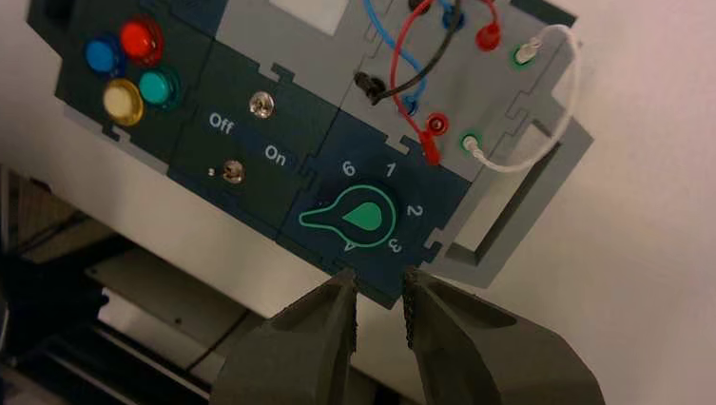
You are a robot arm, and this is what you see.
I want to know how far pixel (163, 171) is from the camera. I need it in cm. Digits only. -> 30.6
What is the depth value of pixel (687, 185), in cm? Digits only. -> 30.7
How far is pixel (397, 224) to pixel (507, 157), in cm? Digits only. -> 8.1
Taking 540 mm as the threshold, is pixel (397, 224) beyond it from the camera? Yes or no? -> no
